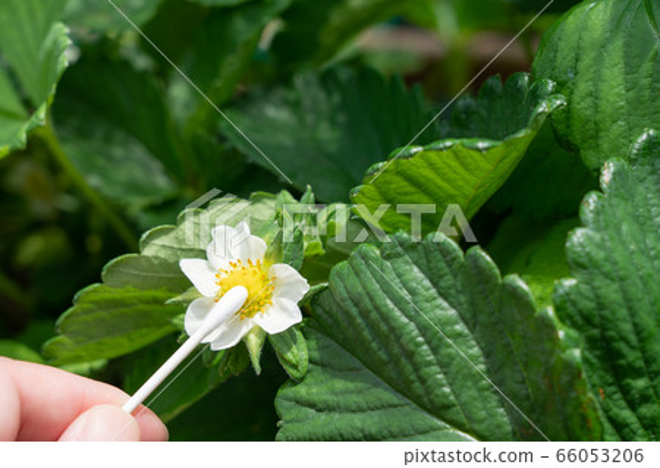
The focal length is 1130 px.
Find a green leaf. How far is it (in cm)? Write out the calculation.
Pixel: (434, 354)
Opposite edges: (308, 342), (581, 371)
Size in the image = sqrt((581 - 308)^2 + (371 - 342)^2) = 275 px
Actual size ≈ 6.4 cm
Depth = focal length * actual size / size in the image = 1130 * 6.4 / 275 = 26.3 cm
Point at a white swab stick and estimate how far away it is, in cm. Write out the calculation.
Pixel: (191, 344)
Opposite edges: (126, 411), (244, 288)
Size in the image = sqrt((244 - 126)^2 + (411 - 288)^2) = 170 px
Actual size ≈ 3.9 cm
Depth = focal length * actual size / size in the image = 1130 * 3.9 / 170 = 25.9 cm
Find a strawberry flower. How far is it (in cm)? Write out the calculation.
Pixel: (248, 273)
Opposite edges: (184, 258), (298, 322)
Size in the image = sqrt((298 - 184)^2 + (322 - 258)^2) = 131 px
Actual size ≈ 3.1 cm
Depth = focal length * actual size / size in the image = 1130 * 3.1 / 131 = 26.7 cm
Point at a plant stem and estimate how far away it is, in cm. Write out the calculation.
Pixel: (87, 188)
Opposite edges: (40, 129), (137, 250)
Size in the image = sqrt((137 - 40)^2 + (250 - 129)^2) = 155 px
Actual size ≈ 5.3 cm
Depth = focal length * actual size / size in the image = 1130 * 5.3 / 155 = 38.6 cm
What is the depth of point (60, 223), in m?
0.47
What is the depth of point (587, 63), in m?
0.28
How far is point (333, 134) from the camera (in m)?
0.37
